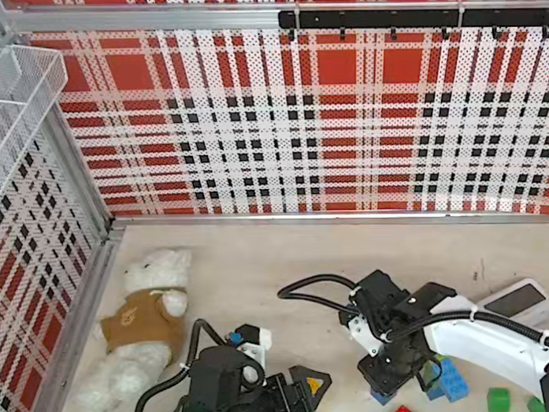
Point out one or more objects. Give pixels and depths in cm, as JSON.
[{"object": "white digital clock", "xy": [532, 306], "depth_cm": 102.5}, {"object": "white teddy bear brown shirt", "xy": [140, 341], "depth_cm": 93.4}]
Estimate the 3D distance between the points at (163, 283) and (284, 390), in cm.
37.2
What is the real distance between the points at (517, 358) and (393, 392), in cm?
29.0
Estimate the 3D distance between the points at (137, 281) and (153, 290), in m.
0.04
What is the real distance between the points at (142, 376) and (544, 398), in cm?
60.1
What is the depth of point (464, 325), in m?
0.65
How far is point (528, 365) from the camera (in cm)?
56.7
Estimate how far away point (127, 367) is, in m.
0.88
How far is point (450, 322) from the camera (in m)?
0.66
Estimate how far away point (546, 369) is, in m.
0.56
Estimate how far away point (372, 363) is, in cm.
85.7
